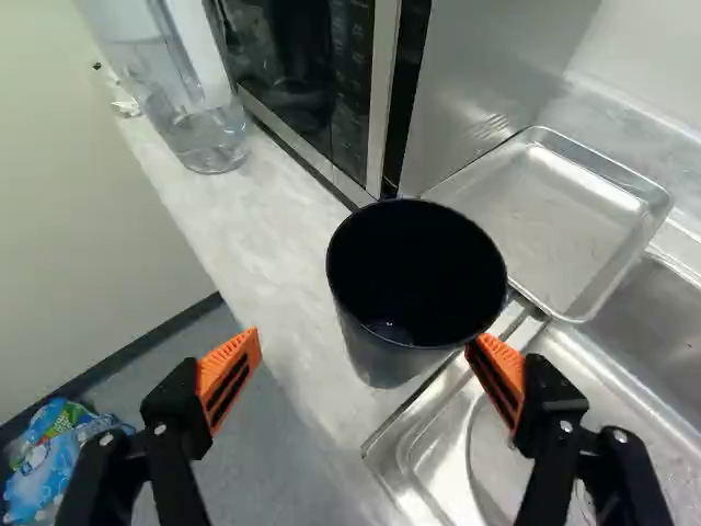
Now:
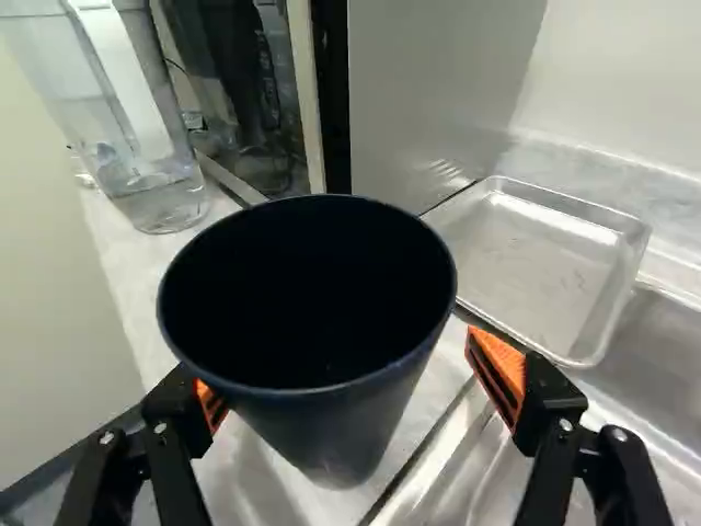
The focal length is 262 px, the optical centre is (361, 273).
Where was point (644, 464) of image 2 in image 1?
on the gripper
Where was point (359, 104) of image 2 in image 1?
[427, 75]
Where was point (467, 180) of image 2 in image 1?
[511, 130]
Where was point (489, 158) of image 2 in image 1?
[535, 107]
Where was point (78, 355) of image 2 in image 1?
[126, 273]
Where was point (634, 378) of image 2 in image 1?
[618, 330]
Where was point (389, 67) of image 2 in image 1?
[460, 34]
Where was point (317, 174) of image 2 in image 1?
[377, 142]
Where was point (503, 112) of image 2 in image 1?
[561, 58]
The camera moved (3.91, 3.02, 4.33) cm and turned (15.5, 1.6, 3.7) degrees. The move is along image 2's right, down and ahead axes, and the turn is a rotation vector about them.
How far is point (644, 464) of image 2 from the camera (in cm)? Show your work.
Match in image 1: it moves with the camera, so can't triangulate
Depth by eye ≈ 8.7 cm
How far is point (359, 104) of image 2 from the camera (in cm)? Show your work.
Match in image 1: (427, 75)
Lens distortion: small
Corrected for the turn = (427, 75) rotated by (-15.5, -1.6, -3.7) degrees = (401, 167)
Parallax in y = 167 - 104 = 63 px
Pixels from centre = 167 - 273 = -106 px
Depth = (focal length * move down - pixels from centre * move ahead) / parallax = (262 * 3.02 - (-106) * 4.33) / 63 = (791.24 - (-458.98)) / 63 = 1250.22 / 63 = 19.8 cm
